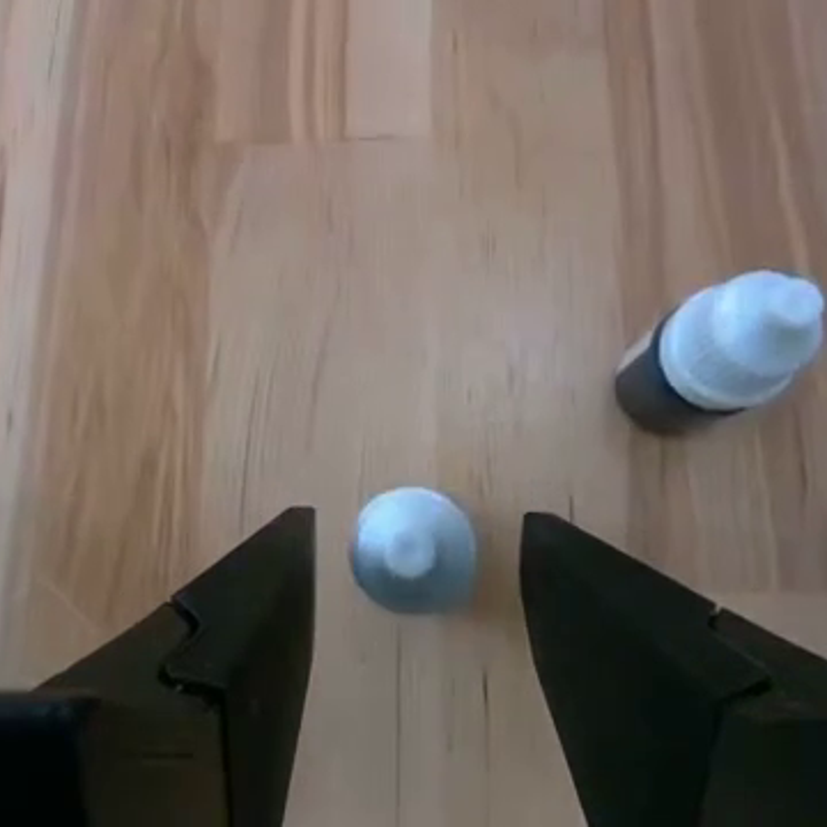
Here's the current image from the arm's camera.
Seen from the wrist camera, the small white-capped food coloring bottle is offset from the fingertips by 0.3 cm to the left.
